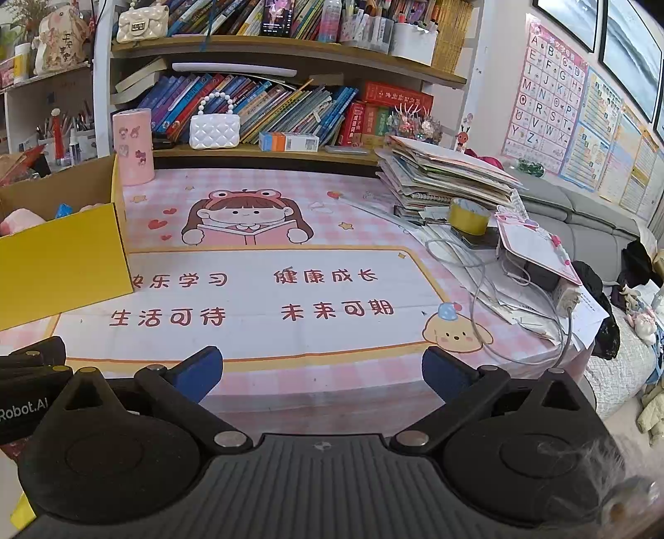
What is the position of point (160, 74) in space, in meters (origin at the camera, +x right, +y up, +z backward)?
(-0.408, 0.514, -0.593)

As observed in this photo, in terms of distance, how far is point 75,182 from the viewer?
36.3cm

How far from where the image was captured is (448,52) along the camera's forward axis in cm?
62.9

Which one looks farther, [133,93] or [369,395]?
[133,93]

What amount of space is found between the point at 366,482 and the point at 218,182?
66.2 centimetres

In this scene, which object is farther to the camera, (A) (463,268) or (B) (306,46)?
(B) (306,46)

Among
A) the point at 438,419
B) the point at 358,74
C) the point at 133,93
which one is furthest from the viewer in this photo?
the point at 358,74

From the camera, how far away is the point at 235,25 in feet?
1.82

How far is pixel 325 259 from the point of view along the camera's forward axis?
17.42 inches

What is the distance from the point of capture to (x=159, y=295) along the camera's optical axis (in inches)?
13.02

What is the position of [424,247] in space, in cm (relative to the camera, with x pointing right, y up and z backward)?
(18.2, 4.9, -51.9)

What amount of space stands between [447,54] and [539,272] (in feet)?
2.07

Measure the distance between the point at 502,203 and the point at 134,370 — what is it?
0.72 metres

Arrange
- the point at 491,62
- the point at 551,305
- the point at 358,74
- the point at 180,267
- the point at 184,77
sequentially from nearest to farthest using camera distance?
the point at 180,267 → the point at 551,305 → the point at 184,77 → the point at 358,74 → the point at 491,62

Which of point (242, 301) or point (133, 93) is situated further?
point (133, 93)

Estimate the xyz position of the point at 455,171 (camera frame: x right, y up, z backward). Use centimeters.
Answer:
(27.5, 21.1, -56.1)

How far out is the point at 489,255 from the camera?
507 millimetres

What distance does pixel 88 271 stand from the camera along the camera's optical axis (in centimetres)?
27.3

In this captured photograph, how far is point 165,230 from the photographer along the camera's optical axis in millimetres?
444

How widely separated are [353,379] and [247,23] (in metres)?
0.79

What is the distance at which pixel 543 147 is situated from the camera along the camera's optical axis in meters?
1.11

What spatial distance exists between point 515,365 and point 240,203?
0.52 meters

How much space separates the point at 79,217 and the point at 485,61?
93.5cm
